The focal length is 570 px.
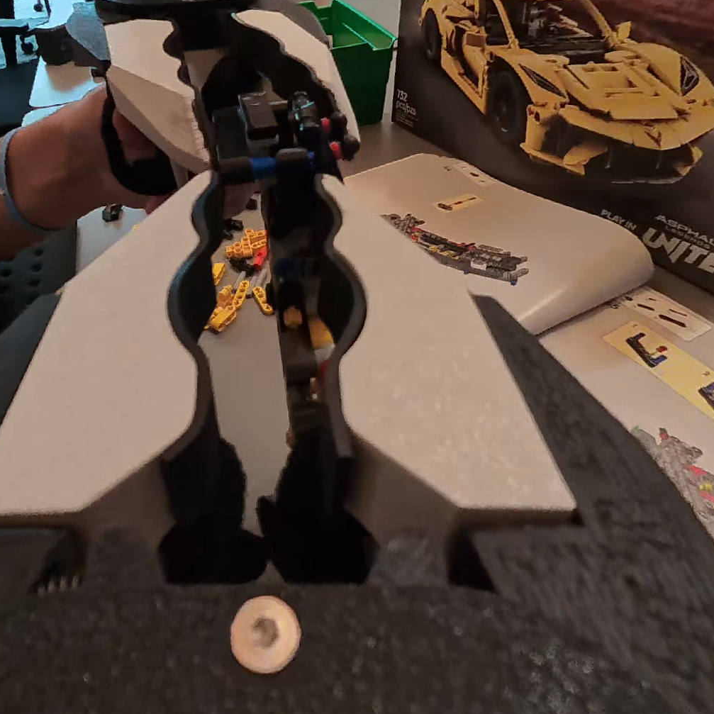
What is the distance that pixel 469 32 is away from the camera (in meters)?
0.510

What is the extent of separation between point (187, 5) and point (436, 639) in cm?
23.0

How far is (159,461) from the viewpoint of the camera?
69mm

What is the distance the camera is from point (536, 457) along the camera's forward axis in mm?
76

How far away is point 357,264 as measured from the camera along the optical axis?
0.335ft

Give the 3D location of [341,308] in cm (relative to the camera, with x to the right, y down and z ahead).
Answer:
(-0.3, -0.9, 10.3)

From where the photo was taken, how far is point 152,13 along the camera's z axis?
197 mm

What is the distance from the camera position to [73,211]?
1.148 feet

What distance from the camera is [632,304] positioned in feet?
1.442

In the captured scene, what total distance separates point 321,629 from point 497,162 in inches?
22.09

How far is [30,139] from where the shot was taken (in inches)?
12.76

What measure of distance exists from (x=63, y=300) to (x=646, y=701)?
8.5cm

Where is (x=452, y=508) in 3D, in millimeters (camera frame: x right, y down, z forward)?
(10, 16, 70)

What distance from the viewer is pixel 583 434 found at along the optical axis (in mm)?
80

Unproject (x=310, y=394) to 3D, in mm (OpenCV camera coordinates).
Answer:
(-13, 8, 151)
